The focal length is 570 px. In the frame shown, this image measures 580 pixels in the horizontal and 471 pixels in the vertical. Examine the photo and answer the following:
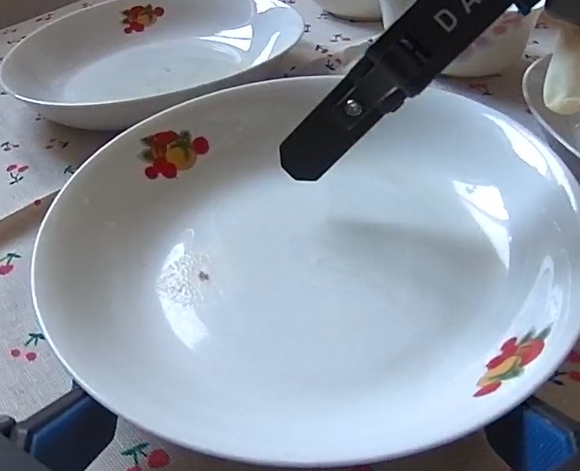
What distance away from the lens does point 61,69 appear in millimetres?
338

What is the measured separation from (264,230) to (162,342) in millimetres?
57

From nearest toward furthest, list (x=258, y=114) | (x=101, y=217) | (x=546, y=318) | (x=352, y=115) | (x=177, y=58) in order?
(x=546, y=318)
(x=352, y=115)
(x=101, y=217)
(x=258, y=114)
(x=177, y=58)

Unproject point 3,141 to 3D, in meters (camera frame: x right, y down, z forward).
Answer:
(-0.161, -0.053, 0.291)

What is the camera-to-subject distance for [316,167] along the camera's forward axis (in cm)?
17.6

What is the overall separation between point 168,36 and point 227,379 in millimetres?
297

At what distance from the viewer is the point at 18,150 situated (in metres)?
0.282

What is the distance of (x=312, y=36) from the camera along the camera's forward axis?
38.7 cm

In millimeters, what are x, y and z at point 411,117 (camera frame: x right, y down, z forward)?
(45, -44, 206)

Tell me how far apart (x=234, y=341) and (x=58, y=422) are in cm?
6.7

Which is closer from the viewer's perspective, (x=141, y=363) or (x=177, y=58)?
(x=141, y=363)

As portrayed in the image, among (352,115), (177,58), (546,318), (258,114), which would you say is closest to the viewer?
(546,318)

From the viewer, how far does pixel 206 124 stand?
0.221 meters

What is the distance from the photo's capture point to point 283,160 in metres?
0.179

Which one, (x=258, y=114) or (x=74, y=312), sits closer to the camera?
(x=74, y=312)

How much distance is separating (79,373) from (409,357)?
8.9cm

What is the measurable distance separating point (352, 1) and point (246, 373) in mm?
319

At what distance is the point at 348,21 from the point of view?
1.343 ft

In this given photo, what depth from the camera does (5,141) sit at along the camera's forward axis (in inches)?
11.45

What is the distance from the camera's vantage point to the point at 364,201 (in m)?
0.201

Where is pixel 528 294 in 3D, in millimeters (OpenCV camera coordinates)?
(68, 17, 152)

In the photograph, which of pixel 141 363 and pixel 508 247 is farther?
pixel 508 247

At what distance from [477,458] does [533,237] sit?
0.068 m
